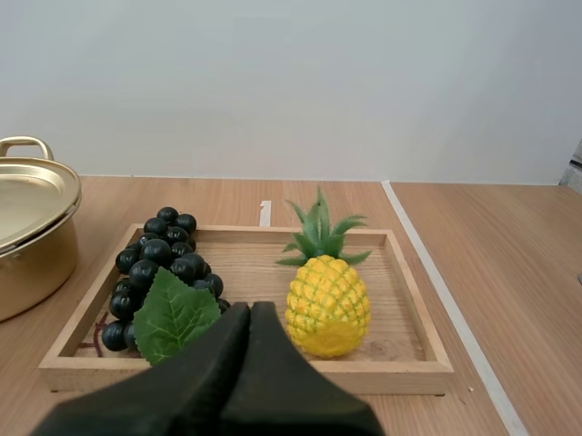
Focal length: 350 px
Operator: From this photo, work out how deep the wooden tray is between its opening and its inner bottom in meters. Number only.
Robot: 0.016
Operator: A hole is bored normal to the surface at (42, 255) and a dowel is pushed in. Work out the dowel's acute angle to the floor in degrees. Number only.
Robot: 14
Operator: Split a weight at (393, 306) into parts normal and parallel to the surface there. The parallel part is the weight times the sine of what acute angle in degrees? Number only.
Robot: 1
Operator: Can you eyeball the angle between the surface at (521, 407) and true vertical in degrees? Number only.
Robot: 90
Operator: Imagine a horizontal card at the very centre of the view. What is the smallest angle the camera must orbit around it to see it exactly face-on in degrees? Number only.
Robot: 57
